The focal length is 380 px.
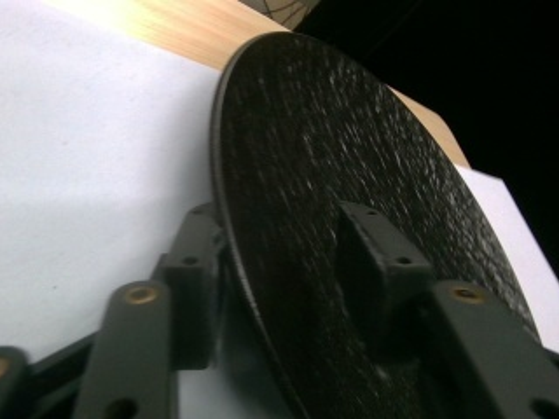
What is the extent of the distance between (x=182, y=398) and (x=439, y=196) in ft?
0.63

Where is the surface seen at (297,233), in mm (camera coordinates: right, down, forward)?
(5, 7, 114)

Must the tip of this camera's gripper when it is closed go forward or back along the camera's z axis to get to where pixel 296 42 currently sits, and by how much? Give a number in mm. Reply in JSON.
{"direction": "forward", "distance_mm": 52}

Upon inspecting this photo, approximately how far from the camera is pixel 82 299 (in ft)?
0.26

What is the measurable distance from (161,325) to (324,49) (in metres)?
0.16

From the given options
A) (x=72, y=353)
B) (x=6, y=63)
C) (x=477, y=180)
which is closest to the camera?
(x=72, y=353)

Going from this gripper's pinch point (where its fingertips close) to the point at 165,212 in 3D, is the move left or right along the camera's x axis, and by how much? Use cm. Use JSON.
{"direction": "left", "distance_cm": 3.2}

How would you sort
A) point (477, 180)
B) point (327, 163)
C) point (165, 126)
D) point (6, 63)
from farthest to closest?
1. point (477, 180)
2. point (327, 163)
3. point (165, 126)
4. point (6, 63)

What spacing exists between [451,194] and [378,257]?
17.4 centimetres

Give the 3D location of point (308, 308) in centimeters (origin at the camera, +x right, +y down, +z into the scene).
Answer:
(0.7, 2.5, 9.8)

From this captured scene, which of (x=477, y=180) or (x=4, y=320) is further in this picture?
(x=477, y=180)

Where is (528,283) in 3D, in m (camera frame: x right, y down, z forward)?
(0.215, 0.065, 0.349)

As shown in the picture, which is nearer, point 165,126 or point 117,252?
point 117,252

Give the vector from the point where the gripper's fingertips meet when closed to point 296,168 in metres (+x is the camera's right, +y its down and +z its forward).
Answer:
(0.006, -0.021, 0.024)

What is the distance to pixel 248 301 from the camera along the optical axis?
0.07 m

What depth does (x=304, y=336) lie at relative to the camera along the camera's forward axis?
0.09 metres

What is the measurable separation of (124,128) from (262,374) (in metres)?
0.08

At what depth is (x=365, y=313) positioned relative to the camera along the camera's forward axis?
84 millimetres

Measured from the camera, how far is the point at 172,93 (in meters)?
0.13

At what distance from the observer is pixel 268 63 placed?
0.14 meters

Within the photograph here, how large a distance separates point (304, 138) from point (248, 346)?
9.1cm

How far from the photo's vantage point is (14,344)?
6.6 centimetres

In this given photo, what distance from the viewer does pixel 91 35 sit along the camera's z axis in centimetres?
11.3

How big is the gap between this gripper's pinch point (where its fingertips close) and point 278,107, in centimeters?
5.1

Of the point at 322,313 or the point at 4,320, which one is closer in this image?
the point at 4,320

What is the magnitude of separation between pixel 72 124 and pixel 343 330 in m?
0.09

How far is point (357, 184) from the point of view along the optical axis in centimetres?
17.9
